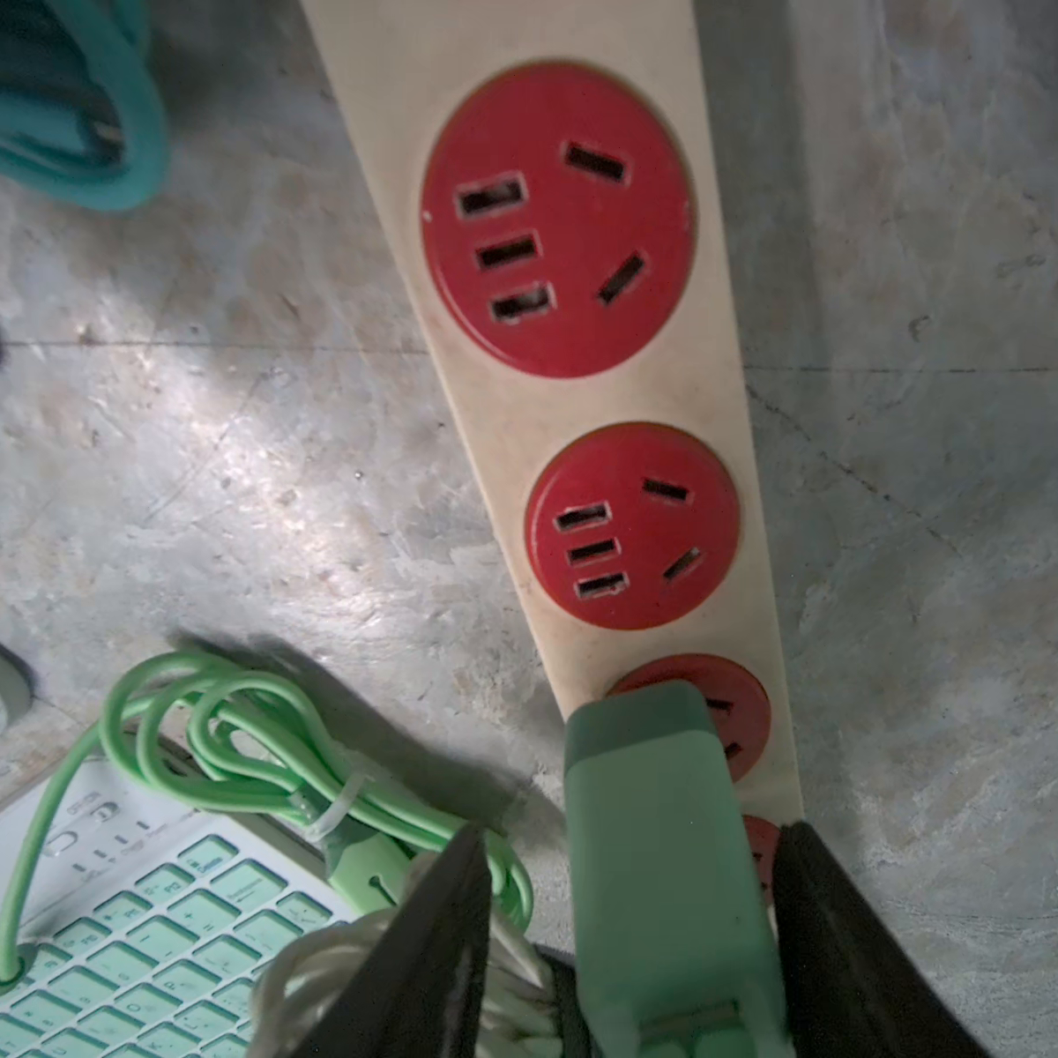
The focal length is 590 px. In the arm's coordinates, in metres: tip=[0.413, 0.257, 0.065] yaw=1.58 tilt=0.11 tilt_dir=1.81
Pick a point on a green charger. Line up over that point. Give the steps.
Green charger: pixel (664, 871)
Where the gripper would land: (621, 861)
Error right in the image ≈ 0.004 m
Error up in the image ≈ 0.011 m
Image right, in the arm's axes = (cos(yaw), sin(yaw)) = (cos(1.58), sin(1.58)) = (-0.009, 1.000)
Image up, in the arm's axes = (-sin(yaw), cos(yaw)) = (-1.000, -0.009)
Move = error right × image right + error up × image up = 0.004 × (-0.009, 1.000) + 0.011 × (-1.000, -0.009) = (-0.011, 0.004) m
New position = tip + move = (0.413, 0.257) + (-0.011, 0.004) = (0.402, 0.261) m
Distance to move = √((-0.011)² + 0.004²) = 0.012 m
Lined up to begin with (within 0.02 m)? 0.012 < 0.02, so yes
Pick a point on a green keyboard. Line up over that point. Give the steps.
Green keyboard: pixel (141, 951)
Where the gripper would land: (621, 861)
Error right in the image ≈ -0.136 m
Error up in the image ≈ -0.096 m
Image right, in the arm's axes = (cos(yaw), sin(yaw)) = (cos(1.58), sin(1.58)) = (-0.009, 1.000)
Image up, in the arm's axes = (-sin(yaw), cos(yaw)) = (-1.000, -0.009)
Move = error right × image right + error up × image up = -0.136 × (-0.009, 1.000) + (-0.096) × (-1.000, -0.009) = (0.097, -0.135) m
New position = tip + move = (0.413, 0.257) + (0.097, -0.135) = (0.510, 0.122) m
Distance to move = √(0.097² + (-0.135)²) = 0.166 m
Lined up to begin with (within 0.02 m)? 0.166 ≥ 0.02, so no
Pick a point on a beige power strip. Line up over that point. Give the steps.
Beige power strip: pixel (607, 398)
Where the gripper would land: (621, 861)
Error right in the image ≈ 0.000 m
Error up in the image ≈ 0.064 m
Image right, in the arm's axes = (cos(yaw), sin(yaw)) = (cos(1.58), sin(1.58)) = (-0.009, 1.000)
Image up, in the arm's axes = (-sin(yaw), cos(yaw)) = (-1.000, -0.009)
Move = error right × image right + error up × image up = 0.000 × (-0.009, 1.000) + 0.064 × (-1.000, -0.009) = (-0.064, -0.001) m
New position = tip + move = (0.413, 0.257) + (-0.064, -0.001) = (0.349, 0.256) m
Distance to move = √((-0.064)² + (-0.001)²) = 0.064 m
Lined up to begin with (within 0.02 m)? 0.064 ≥ 0.02, so no
